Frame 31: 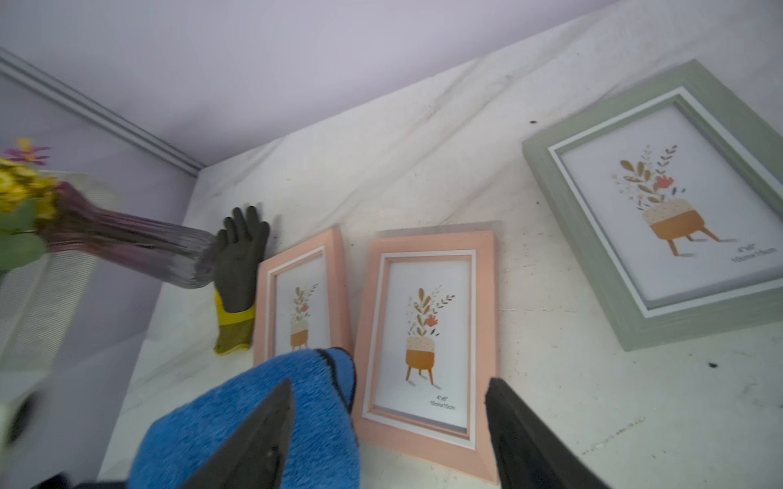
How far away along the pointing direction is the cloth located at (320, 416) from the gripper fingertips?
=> 44 millimeters
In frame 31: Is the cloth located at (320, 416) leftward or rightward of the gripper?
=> left
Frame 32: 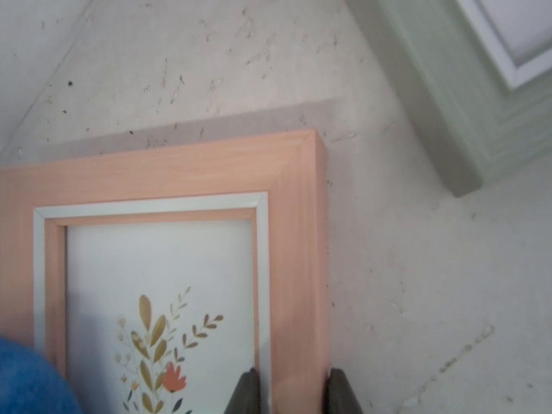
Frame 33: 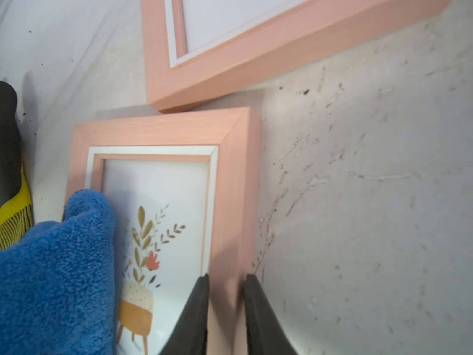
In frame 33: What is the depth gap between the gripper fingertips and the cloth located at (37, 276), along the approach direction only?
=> 11 millimeters
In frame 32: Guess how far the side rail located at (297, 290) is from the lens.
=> 98 millimeters
